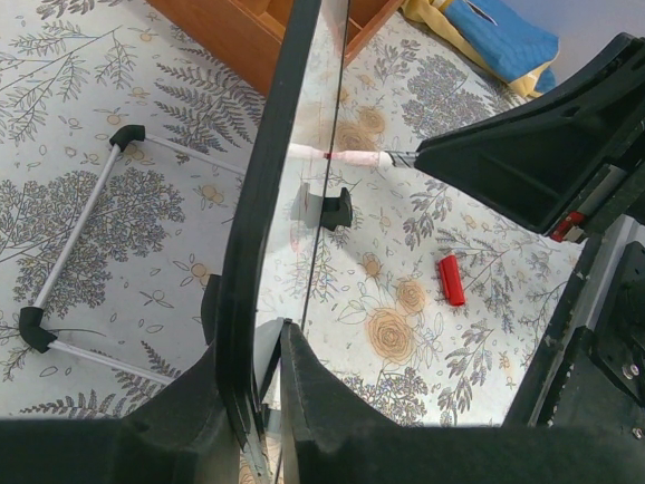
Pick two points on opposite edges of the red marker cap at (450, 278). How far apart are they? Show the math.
Actual size ≈ 3.9 cm
Endpoints: (446, 258), (457, 306)
Size in the image = √((457 - 446)² + (306 - 258)²) = 49 px
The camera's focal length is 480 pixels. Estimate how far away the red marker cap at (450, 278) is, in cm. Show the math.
Distance from the camera = focal length · actual size / size in the image = 480 · 3.9 / 49 = 38.2 cm
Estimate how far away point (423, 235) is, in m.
0.40
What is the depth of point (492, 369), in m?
0.37
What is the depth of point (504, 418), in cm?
35.6
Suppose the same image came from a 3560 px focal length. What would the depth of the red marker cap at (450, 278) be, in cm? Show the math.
Distance from the camera = focal length · actual size / size in the image = 3560 · 3.9 / 49 = 283.3 cm
